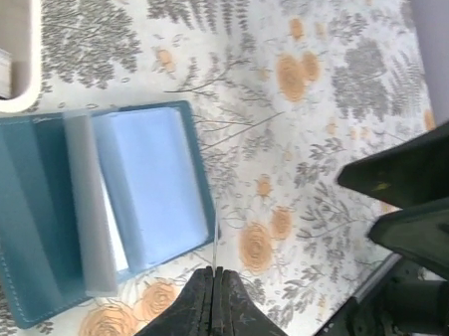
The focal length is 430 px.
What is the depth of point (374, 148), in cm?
52.8
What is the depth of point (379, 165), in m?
0.264
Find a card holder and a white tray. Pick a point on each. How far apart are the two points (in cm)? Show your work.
Card holder: pixel (87, 179), depth: about 22.1 cm
White tray: pixel (4, 22), depth: about 19.3 cm
Offset across the image: about 7.4 cm
Depth offset = 22.1 - 19.3 = 2.8 cm
Straight-line distance = sqrt(offset across the image^2 + depth offset^2) = sqrt(7.4^2 + 2.8^2) = 7.9 cm
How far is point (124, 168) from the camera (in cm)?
25.2
